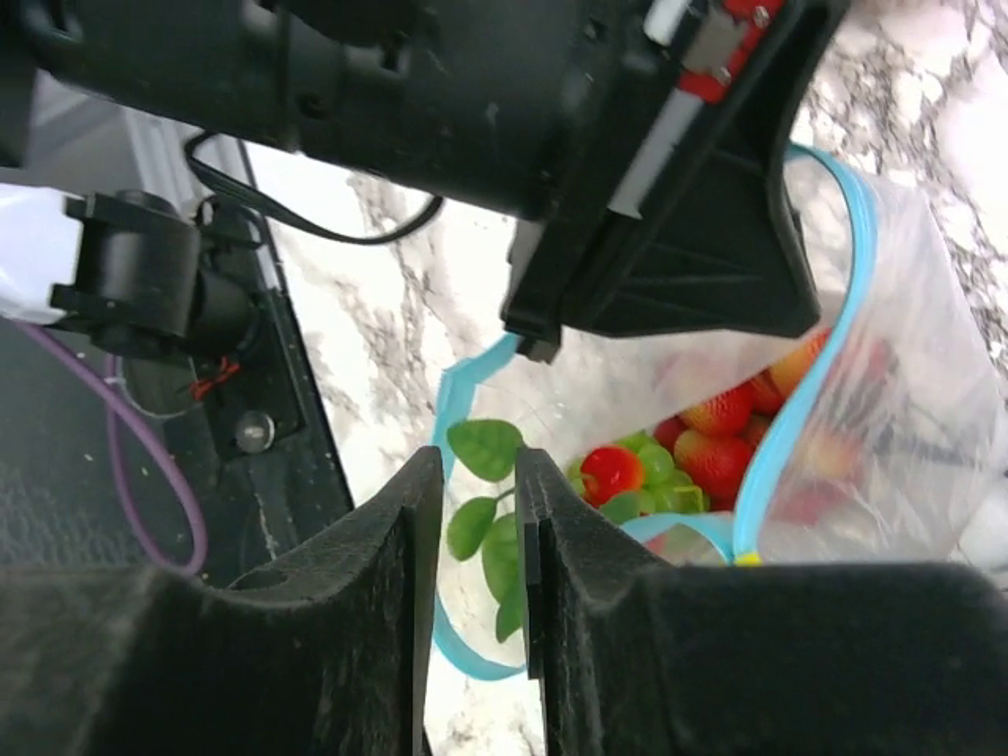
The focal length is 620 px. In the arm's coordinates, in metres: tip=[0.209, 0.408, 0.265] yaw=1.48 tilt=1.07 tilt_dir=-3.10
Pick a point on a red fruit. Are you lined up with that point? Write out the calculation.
Red fruit: at (722, 416)
Where the gripper would land, going straight down: (581, 478)
Offset right in the image ≈ 0.078 m
Offset up in the image ≈ 0.028 m
Image right, in the arm's axes = (cos(yaw), sin(yaw)) = (cos(1.48), sin(1.48)) = (0.091, 0.996)
Image up, in the arm's axes = (-sin(yaw), cos(yaw)) = (-0.996, 0.091)
Move = offset right × image right + offset up × image up = 0.078 × (0.091, 0.996) + 0.028 × (-0.996, 0.091) = (-0.021, 0.080) m
Goal = tip + move = (0.209, 0.408) + (-0.021, 0.080) = (0.188, 0.488) m
Distance to move = √((-0.021)² + 0.080²) = 0.083 m
Lined up (within 0.02 m)? 0.083 ≥ 0.02, so no
